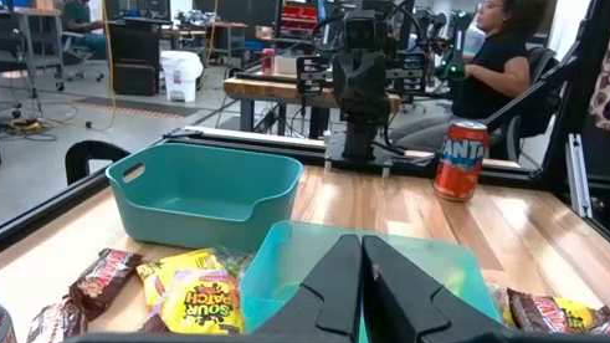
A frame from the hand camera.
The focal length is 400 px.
From the viewpoint of this photo, the yellow packet seen at <196, 301> is 33.1 centimetres away.
The nearer to the camera, of the surface at <451, 77> and the surface at <60, 146>, is the surface at <451, 77>.
The surface at <220, 42> sits deeper in the scene than the surface at <569, 242>, by 487.6 centimetres.
Taking depth into account, the yellow packet seen at <196, 301> and the surface at <60, 146> are 375.9 centimetres apart.
